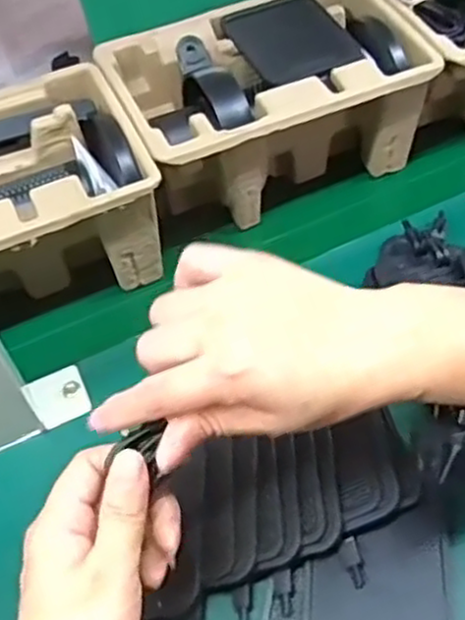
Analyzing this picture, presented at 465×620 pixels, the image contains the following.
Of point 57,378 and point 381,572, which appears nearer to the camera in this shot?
point 381,572

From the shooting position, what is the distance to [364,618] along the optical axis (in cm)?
38.1

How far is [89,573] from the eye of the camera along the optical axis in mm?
311

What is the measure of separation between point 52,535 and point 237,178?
11.49 inches

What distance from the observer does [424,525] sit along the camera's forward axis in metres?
0.41

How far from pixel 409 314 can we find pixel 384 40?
306mm

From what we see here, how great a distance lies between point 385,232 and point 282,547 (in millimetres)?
255

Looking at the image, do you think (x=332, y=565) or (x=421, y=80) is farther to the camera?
(x=421, y=80)

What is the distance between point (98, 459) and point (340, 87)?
0.31 metres

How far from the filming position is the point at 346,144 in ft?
1.96

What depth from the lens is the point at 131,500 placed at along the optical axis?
32.5 centimetres

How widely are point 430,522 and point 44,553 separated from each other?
21.4cm

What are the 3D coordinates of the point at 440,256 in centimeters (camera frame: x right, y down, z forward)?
(14.7, -3.8, 49.6)

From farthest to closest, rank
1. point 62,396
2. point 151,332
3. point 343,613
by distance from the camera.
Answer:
point 62,396 → point 343,613 → point 151,332

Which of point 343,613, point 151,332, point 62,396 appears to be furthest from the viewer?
point 62,396

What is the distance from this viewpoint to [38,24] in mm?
547

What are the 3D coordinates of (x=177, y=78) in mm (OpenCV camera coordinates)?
(-43, -185, 572)

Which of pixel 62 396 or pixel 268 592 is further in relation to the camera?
pixel 62 396

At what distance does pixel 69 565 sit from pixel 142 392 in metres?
0.08

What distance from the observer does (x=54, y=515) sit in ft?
1.06

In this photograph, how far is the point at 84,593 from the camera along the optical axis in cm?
30.6

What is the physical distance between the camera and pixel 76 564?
311 millimetres

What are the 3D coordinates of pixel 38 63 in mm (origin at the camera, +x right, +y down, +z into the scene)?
(-149, -192, 565)
